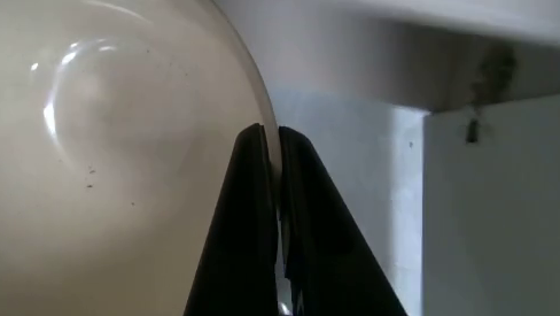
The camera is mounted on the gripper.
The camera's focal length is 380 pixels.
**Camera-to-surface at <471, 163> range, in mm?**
443 mm.

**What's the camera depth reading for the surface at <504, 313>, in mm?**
379 mm.

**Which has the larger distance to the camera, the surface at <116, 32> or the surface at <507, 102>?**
The surface at <507, 102>.

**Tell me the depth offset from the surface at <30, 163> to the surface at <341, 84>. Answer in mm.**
328 mm.

